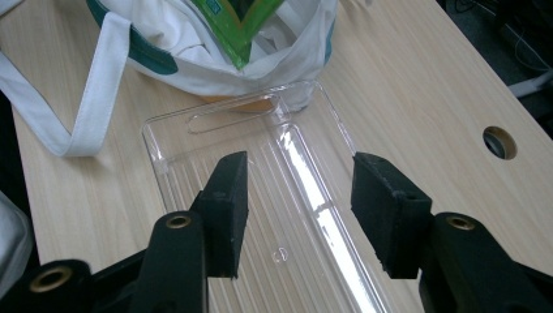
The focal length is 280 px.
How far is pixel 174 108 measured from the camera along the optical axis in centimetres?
30.7

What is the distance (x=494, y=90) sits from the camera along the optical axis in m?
0.41

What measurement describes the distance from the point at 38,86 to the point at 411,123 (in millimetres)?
423

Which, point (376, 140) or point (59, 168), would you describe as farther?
point (376, 140)

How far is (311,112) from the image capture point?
0.34 metres

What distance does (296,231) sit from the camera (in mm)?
279

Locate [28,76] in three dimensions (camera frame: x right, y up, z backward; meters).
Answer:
(-0.259, 0.083, -0.294)

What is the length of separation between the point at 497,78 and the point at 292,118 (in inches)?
13.06

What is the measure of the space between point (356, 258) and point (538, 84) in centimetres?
158.1

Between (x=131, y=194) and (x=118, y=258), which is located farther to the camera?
(x=131, y=194)

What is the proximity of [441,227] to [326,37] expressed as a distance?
0.27 m

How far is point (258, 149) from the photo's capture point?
0.31m

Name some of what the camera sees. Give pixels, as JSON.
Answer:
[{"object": "clear plastic tray", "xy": [274, 215]}]

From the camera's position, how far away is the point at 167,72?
0.26 m

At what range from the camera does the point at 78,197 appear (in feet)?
0.84

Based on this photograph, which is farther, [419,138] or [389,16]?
[389,16]

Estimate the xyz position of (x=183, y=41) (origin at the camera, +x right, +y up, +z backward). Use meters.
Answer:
(-0.106, 0.132, -0.324)

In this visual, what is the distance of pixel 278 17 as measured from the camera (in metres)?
0.35
